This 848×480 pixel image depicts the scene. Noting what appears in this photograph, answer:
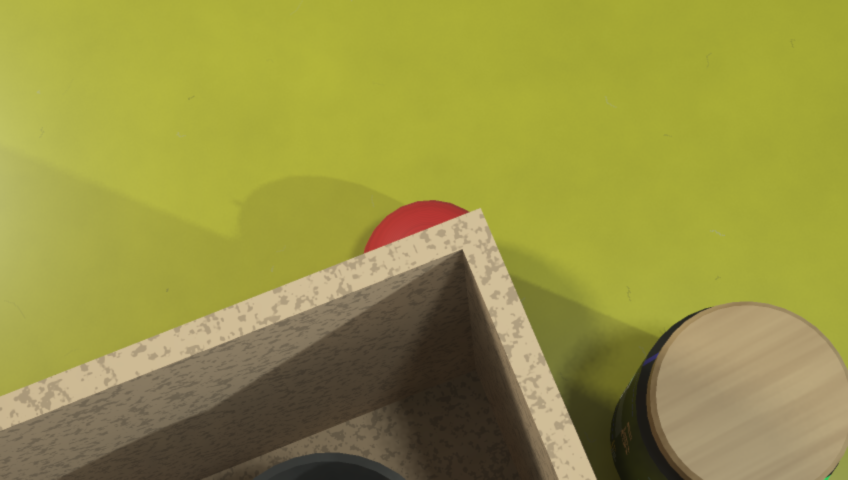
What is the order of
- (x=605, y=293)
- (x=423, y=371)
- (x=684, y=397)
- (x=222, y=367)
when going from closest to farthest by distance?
(x=222, y=367)
(x=684, y=397)
(x=423, y=371)
(x=605, y=293)

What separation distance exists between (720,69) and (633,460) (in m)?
0.228

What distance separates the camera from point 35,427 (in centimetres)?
37.3

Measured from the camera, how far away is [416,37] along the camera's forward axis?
631 mm

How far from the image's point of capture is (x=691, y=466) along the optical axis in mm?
427

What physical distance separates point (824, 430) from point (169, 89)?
0.377 metres

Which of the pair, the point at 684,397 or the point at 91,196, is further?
the point at 91,196

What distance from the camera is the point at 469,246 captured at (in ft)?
1.209

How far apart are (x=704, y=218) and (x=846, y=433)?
0.608 ft

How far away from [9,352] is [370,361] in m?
0.227

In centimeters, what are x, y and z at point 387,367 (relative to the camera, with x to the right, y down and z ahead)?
(-1.5, 5.3, 49.2)

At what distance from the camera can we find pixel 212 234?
60.7 centimetres

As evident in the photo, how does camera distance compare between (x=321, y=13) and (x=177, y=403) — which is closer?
(x=177, y=403)

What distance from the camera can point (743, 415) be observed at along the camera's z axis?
0.431 metres

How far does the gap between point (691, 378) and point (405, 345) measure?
0.361 ft

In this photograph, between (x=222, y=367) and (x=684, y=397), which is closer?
(x=222, y=367)

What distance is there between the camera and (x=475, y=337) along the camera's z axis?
1.570ft

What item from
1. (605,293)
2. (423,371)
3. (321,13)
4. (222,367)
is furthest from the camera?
(321,13)

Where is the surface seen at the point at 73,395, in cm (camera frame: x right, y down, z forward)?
(-10.7, 4.8, 36.3)

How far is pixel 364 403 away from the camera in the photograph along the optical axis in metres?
0.547

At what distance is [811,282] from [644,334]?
3.39 inches

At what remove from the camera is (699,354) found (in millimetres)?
438

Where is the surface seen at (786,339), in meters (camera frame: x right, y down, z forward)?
(0.134, 0.037, 0.438)
